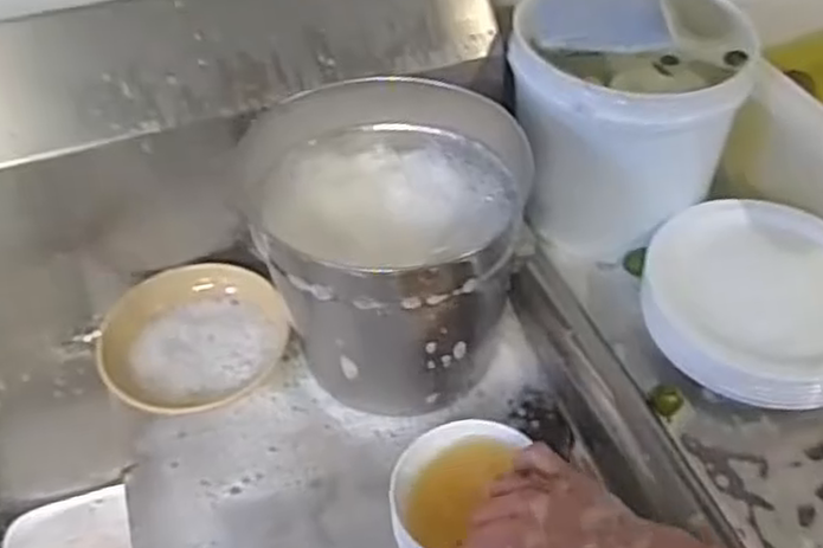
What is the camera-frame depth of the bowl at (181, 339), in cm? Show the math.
Edge pixels: (98, 337), (290, 337)
True span across the line of sight: about 15.5 cm
Span in the image = 290 - 98 = 192 px
Focal length: about 840 px
Depth = focal length * true span / span in the image = 840 * 15.5 / 192 = 67.8 cm
